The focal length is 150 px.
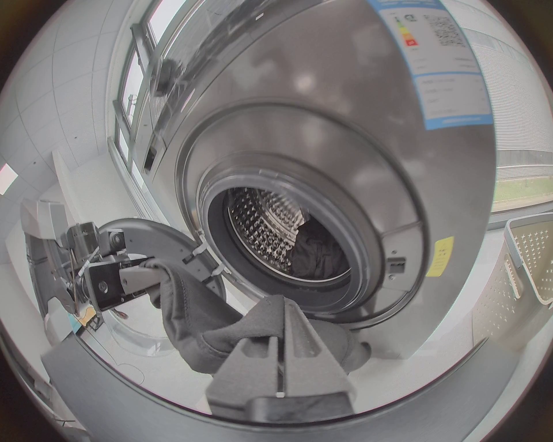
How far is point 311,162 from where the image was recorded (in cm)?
12.9

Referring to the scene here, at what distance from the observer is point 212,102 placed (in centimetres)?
12.3

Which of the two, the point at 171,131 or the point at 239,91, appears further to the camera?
the point at 171,131

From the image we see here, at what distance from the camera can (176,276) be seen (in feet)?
0.402

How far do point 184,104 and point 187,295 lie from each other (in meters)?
0.216

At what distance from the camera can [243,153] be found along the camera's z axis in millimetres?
158

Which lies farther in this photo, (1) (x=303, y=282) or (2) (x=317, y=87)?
(1) (x=303, y=282)

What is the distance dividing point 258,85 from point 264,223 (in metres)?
0.386

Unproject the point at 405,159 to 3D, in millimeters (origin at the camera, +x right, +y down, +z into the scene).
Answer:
(93, -44, 83)

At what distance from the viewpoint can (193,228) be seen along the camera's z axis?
34.4 cm

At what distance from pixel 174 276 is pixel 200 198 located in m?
0.158

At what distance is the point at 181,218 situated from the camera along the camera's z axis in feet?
1.107

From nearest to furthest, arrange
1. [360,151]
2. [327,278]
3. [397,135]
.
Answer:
[397,135], [360,151], [327,278]

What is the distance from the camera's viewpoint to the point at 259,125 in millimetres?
126

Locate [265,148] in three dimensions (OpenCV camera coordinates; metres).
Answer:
(-0.011, -0.072, 0.141)

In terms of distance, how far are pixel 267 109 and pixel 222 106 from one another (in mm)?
52

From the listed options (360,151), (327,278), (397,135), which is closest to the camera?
(397,135)

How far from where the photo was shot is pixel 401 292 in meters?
0.152

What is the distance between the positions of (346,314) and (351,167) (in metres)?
0.264

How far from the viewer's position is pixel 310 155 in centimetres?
12.5

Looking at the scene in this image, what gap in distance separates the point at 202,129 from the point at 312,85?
139 millimetres

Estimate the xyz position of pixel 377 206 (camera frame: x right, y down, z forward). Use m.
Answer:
(0.091, -0.013, 0.120)

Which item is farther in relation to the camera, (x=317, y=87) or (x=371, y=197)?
(x=371, y=197)
